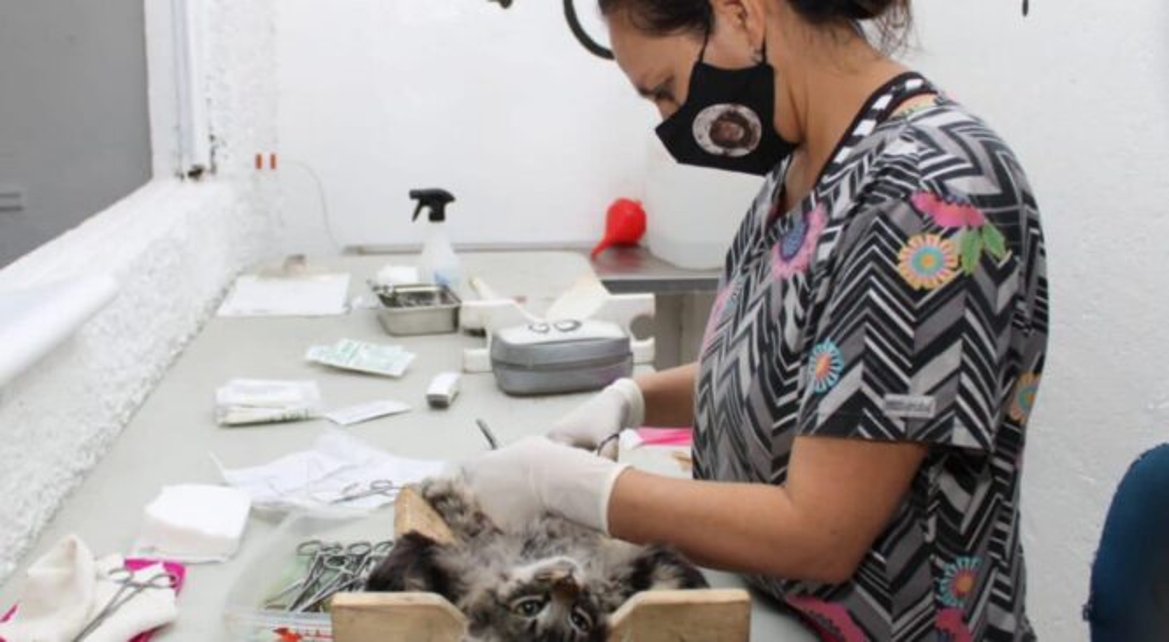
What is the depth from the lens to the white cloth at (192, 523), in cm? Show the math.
Edge pixels: (140, 522), (247, 522)
Real span parallel to the image plane ≈ 11.7 cm
Apparent span = 247 - 140 = 107 px
Focal length ≈ 1010 px
Distance from the camera = focal length × real span / apparent span = 1010 × 11.7 / 107 = 110.4 cm
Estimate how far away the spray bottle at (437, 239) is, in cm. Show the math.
Edge pixels: (431, 188), (439, 285)
Real span parallel to the image plane ≈ 21.1 cm
Apparent span = √((439 - 431)² + (285 - 188)²) = 97 px
Distance from the camera = focal length × real span / apparent span = 1010 × 21.1 / 97 = 219.7 cm
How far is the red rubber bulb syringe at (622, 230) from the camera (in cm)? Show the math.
Edge pixels: (618, 198), (596, 257)
Real span parallel to the image plane ≈ 18.6 cm
Apparent span = √((618 - 596)² + (257 - 198)²) = 63 px
Distance from the camera = focal length × real span / apparent span = 1010 × 18.6 / 63 = 298.2 cm
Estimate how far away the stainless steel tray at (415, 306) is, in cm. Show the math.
Edge pixels: (375, 309), (460, 308)
Real span parallel to the image plane ≈ 16.7 cm
Apparent span = √((460 - 375)² + (309 - 308)²) = 85 px
Distance from the camera = focal length × real span / apparent span = 1010 × 16.7 / 85 = 198.4 cm
